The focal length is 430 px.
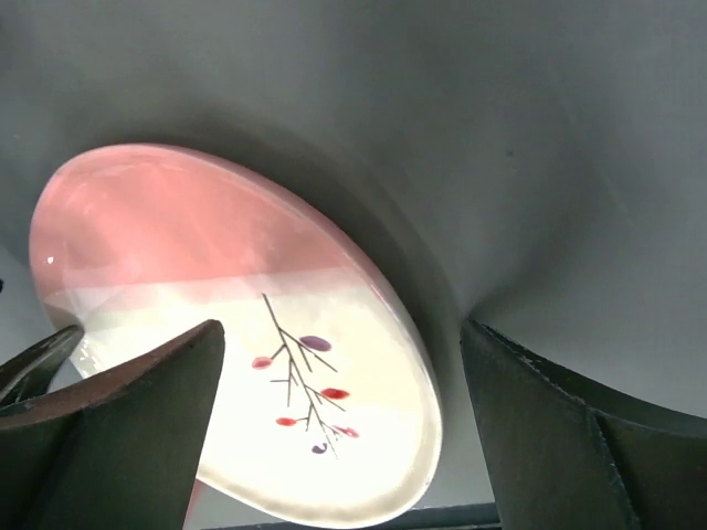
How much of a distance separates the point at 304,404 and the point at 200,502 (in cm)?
18.8

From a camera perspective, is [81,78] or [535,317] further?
[81,78]

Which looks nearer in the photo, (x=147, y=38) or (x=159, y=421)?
(x=159, y=421)

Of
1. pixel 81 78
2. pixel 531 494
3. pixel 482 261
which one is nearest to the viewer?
pixel 531 494

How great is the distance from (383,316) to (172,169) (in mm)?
89

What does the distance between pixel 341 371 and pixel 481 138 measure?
0.103m

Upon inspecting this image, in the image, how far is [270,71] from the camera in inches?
5.09

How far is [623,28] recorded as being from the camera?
0.308ft

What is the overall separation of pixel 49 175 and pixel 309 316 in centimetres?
13.7

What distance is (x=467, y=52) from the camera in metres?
0.107

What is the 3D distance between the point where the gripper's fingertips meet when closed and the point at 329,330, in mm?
17

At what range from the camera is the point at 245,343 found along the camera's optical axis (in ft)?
0.613

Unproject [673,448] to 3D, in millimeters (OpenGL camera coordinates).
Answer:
(39, -22, -52)

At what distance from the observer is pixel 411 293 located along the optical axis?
150 millimetres

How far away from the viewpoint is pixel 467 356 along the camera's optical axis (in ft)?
0.466

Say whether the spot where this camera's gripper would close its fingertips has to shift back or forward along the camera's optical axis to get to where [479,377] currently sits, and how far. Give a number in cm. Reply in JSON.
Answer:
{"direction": "back", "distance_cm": 2.1}

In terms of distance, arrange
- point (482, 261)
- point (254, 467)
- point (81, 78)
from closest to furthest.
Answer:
1. point (482, 261)
2. point (81, 78)
3. point (254, 467)

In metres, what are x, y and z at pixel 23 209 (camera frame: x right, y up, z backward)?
(-0.164, 0.030, -0.213)

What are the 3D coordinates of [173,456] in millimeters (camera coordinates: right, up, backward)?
(-44, -46, -106)

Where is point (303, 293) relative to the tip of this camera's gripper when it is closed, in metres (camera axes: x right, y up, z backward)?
(-0.015, 0.011, -0.010)

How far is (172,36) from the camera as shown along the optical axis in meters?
0.135

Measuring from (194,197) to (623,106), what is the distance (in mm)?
131

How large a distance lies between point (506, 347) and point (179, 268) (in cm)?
13.0

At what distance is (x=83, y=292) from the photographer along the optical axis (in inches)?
8.37

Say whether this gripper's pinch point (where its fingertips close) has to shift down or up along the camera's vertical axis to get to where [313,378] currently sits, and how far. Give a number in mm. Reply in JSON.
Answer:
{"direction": "down", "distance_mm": 26}

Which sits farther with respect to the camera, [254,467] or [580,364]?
[254,467]

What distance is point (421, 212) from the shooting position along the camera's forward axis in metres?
0.134
